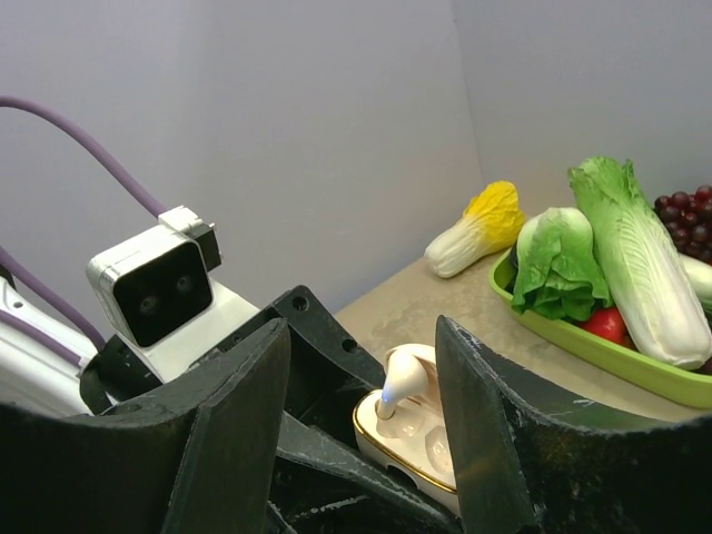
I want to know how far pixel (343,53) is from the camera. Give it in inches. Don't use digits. twenty-nine inches
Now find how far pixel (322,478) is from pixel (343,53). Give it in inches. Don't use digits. twenty-eight inches
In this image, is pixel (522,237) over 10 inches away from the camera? yes
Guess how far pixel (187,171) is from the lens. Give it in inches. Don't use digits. twenty-six inches
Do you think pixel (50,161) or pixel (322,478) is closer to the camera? pixel (322,478)
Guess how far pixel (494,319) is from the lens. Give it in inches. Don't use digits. twenty-eight inches
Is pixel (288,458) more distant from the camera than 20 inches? no
